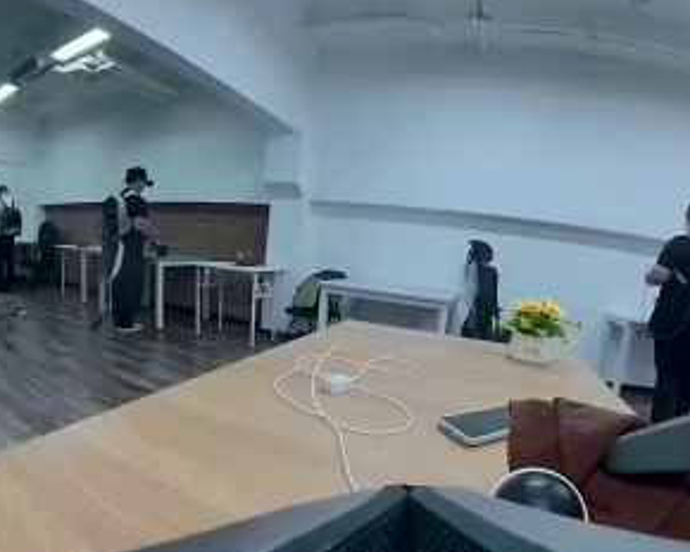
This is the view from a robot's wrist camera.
Q: distance between the point at (605, 308) and the point at (191, 48)?
A: 19 ft
B: 5 ft
C: 12 ft
D: 8 ft
=> C: 12 ft
Say the depth of the point at (505, 136).
A: 10 ft
B: 6 ft
C: 15 ft
D: 4 ft
=> A: 10 ft
I'd like the distance from the camera to the point at (182, 139).
A: 7 ft
B: 30 ft
C: 14 ft
D: 3 ft
=> C: 14 ft
Estimate the camera's range to the point at (191, 48).
A: 4 ft
B: 7 ft
=> B: 7 ft
how far apart the point at (636, 500) and the point at (374, 248)
A: 11 ft
B: 6 ft
C: 3 ft
D: 2 ft
=> A: 11 ft
the depth at the point at (374, 248)?
A: 6 ft
B: 43 ft
C: 22 ft
D: 11 ft
=> D: 11 ft
What's the distance from my viewpoint to the point at (605, 308)?
A: 13 ft
B: 9 ft
=> B: 9 ft
